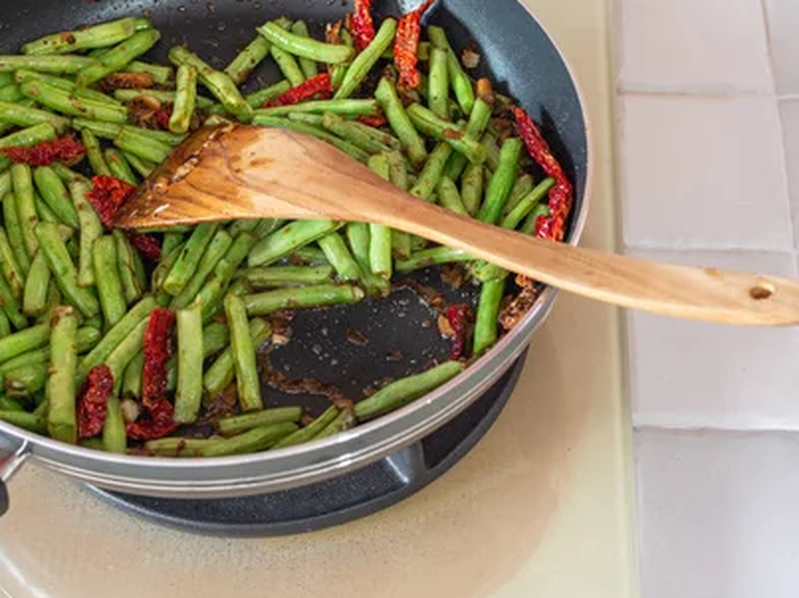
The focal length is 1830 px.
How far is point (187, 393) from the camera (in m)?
0.722
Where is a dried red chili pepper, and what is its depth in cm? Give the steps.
Pixel: (550, 169)
Endpoints: (522, 109), (562, 238)
Size in pixels = sqrt((562 - 522)^2 + (238 - 109)^2) = 135 px
Actual size ≈ 5.5 cm
Distance = focal length * actual size / size in pixels = 1830 * 5.5 / 135 = 74.6 cm
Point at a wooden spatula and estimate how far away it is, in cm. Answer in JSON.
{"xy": [367, 197], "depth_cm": 70.9}
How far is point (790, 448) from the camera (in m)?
0.758
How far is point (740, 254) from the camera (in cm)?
80.8
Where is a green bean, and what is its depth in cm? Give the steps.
Pixel: (223, 444)
Endpoints: (149, 450), (296, 428)
Size in pixels = sqrt((296 - 149)^2 + (450 - 428)^2) = 149 px
Actual size ≈ 5.7 cm
Distance = focal length * actual size / size in pixels = 1830 * 5.7 / 149 = 70.0 cm
